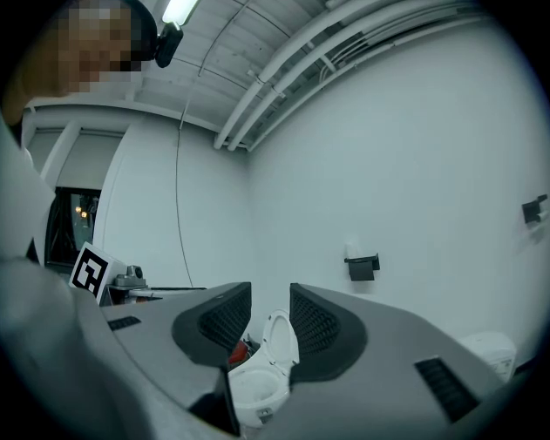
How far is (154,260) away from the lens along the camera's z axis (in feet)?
2.809

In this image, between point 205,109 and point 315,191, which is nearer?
point 315,191

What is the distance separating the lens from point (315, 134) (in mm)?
1019

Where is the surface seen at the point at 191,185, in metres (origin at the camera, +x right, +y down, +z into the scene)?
(-0.895, -0.373, 1.244)

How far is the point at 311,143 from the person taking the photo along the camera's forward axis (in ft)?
3.424

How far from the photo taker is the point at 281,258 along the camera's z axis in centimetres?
119.9

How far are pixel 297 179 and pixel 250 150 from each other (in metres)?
0.986

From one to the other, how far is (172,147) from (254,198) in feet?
3.902

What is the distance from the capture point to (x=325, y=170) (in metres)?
0.940

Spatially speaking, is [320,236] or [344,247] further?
[320,236]

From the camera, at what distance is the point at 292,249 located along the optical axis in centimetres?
112.0

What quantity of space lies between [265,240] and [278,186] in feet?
1.917

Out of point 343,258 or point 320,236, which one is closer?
point 343,258

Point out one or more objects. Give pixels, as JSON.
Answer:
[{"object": "open toilet", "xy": [261, 368]}]

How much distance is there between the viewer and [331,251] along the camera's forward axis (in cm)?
86.5

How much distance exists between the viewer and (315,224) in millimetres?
983

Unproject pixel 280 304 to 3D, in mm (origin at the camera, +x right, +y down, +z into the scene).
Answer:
(53, 823, 1158)

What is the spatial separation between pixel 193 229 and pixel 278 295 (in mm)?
1048
